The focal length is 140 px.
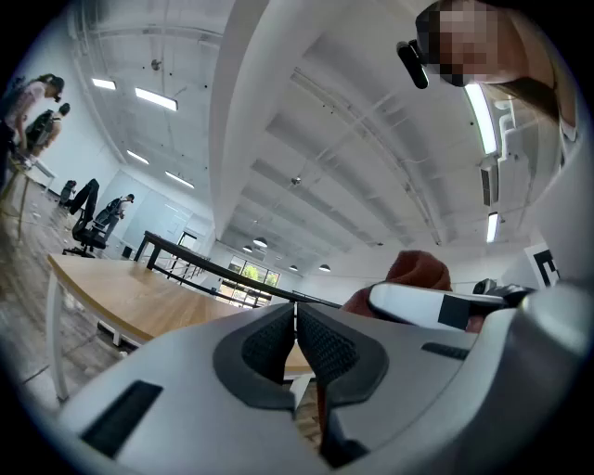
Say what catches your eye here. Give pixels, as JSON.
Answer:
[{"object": "cloth", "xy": [417, 272]}]

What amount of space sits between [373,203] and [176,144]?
6.487 m

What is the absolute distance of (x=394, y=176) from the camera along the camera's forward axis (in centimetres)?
240.2

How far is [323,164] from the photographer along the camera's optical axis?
2.980 meters

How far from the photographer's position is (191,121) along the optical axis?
2561 mm

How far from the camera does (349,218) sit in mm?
4667

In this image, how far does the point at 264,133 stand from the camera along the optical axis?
2.619m

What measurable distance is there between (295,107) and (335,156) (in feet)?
4.112

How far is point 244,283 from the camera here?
129.7 centimetres

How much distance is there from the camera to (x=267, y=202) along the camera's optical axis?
519.2 centimetres

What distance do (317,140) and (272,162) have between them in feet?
4.833

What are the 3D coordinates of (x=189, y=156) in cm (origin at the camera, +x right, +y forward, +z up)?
(-369.6, 382.1, 278.5)

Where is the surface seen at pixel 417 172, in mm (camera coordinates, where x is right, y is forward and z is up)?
(2416, 2161, 1286)

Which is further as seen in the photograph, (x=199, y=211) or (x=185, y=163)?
(x=199, y=211)

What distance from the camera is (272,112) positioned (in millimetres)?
2041

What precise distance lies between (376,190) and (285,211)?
11.070 feet

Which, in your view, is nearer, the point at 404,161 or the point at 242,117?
the point at 242,117

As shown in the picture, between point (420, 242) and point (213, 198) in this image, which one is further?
point (420, 242)
